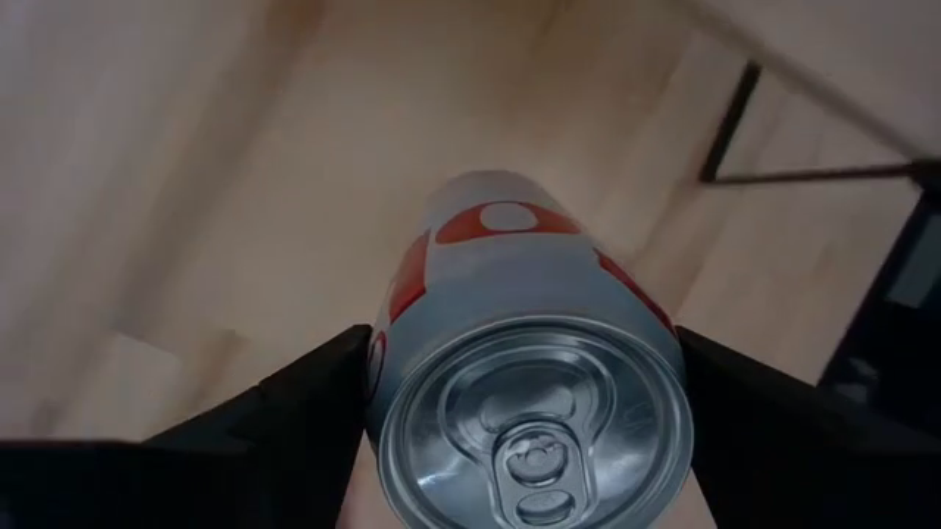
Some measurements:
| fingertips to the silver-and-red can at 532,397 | 1.0 inches |
